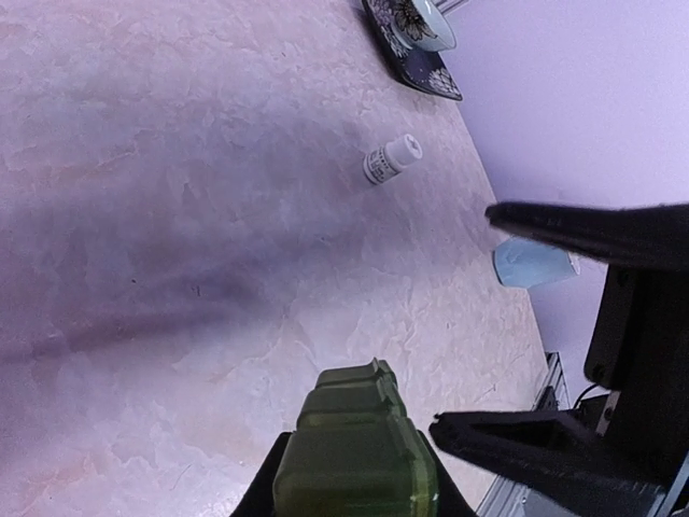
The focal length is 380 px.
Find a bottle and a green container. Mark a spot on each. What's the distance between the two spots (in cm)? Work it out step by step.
Bottle: pixel (393, 156), depth ≈ 32.3 cm
Green container: pixel (360, 403), depth ≈ 8.2 cm
Offset in the image plane ≈ 12.8 cm
Depth offset = 32.3 - 8.2 = 24.1 cm
Distance = √(offset in the image plane² + depth offset²) = √(12.8² + 24.1²) = 27.3 cm
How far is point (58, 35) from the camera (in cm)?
15.9
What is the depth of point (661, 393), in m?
0.09
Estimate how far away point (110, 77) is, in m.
0.18
